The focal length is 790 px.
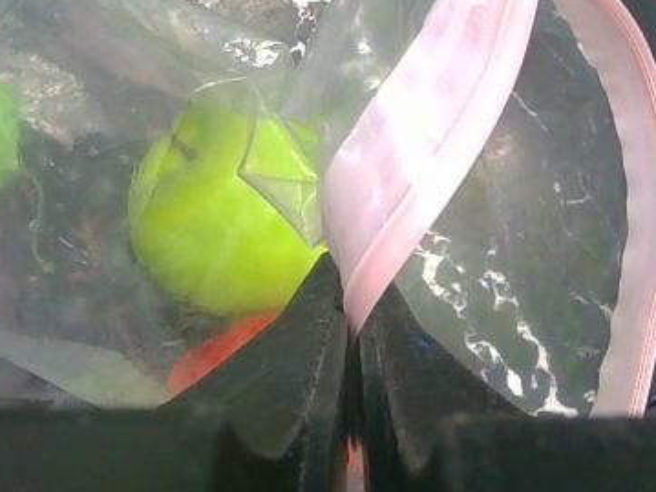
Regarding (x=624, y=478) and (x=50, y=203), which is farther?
(x=50, y=203)

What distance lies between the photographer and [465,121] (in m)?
0.12

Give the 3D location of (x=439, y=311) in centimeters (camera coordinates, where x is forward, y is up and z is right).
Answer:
(37.7, -3.1, 5.3)

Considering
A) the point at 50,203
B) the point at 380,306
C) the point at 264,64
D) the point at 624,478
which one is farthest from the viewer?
the point at 264,64

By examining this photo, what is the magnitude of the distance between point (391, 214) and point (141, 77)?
234mm

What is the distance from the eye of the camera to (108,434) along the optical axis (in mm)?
34

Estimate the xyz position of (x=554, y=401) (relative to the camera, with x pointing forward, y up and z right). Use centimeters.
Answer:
(39.1, -7.6, 11.2)

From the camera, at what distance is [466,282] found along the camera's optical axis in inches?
14.98

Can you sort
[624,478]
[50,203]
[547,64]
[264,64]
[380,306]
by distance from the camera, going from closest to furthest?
[624,478], [380,306], [50,203], [264,64], [547,64]

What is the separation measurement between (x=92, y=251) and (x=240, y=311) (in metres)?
0.07

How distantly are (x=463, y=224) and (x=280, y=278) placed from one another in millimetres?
135

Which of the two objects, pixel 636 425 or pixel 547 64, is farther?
pixel 547 64

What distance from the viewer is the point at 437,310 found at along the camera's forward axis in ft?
1.23

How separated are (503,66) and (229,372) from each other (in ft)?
0.21

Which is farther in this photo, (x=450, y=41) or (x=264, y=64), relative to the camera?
(x=264, y=64)

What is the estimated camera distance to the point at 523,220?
38.3cm

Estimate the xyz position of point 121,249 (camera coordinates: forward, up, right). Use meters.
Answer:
(0.308, -0.001, -0.079)

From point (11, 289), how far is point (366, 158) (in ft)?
0.77

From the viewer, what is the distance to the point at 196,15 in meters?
0.33

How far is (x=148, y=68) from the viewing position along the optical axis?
1.062 feet

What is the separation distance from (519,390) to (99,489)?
374 millimetres

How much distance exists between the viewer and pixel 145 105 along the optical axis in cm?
31.5

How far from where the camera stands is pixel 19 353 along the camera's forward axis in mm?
319
